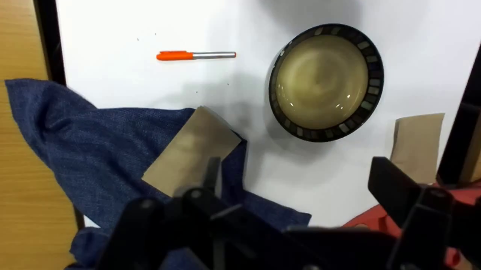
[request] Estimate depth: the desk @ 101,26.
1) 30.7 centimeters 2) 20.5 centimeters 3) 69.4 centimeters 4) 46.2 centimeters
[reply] 4)
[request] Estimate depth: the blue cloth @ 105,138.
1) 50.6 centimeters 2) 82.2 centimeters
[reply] 1)
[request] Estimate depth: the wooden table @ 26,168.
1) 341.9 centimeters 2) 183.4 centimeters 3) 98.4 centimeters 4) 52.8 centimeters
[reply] 4)
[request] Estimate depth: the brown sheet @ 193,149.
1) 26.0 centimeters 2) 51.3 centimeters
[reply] 2)
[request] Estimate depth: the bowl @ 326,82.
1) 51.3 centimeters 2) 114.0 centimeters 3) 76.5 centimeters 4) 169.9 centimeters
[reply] 1)
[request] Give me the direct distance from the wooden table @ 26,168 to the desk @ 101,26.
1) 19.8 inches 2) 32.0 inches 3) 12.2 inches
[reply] 3)
